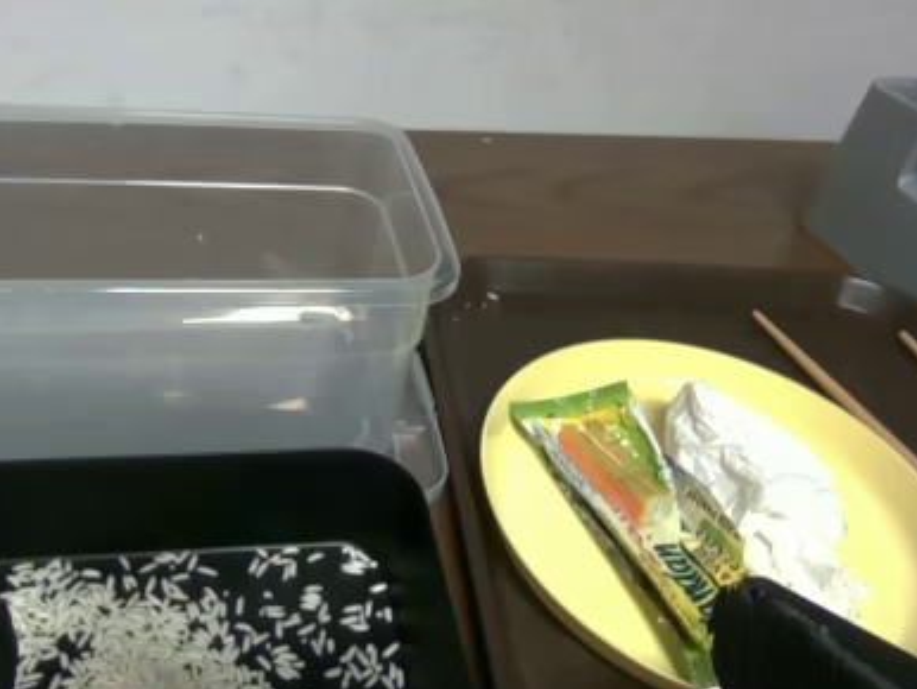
[INFO] the plate @ <906, 554> left or right of hand: Right
[INFO] sensor-to-plate @ <906, 554> distance: 300 millimeters
